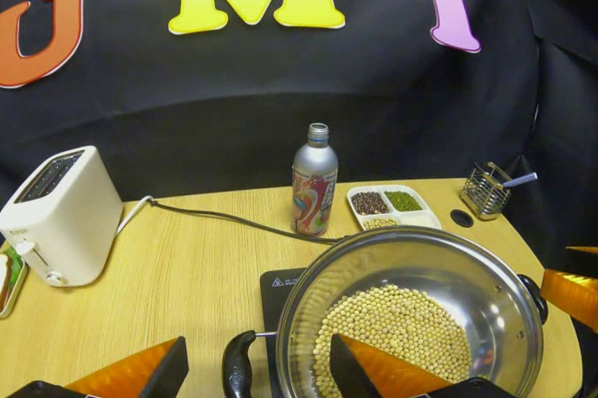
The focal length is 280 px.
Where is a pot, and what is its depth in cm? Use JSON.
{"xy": [422, 259], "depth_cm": 26.3}
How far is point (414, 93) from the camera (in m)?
0.51
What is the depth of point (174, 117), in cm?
48.0
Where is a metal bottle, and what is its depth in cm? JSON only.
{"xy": [314, 161], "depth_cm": 33.7}
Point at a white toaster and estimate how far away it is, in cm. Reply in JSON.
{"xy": [60, 213], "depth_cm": 27.1}
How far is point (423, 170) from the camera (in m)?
0.67
